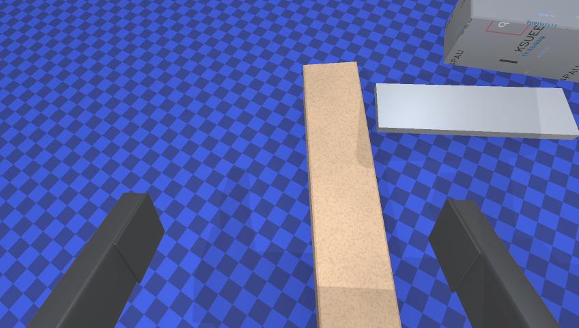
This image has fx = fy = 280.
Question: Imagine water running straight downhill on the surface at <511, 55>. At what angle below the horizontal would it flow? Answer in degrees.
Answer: 90°

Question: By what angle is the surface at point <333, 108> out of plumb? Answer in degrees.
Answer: 90°

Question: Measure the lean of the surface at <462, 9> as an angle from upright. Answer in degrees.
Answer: 0°

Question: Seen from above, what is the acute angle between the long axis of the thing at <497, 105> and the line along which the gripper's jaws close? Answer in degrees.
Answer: 3°

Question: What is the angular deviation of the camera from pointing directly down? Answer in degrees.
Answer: 25°

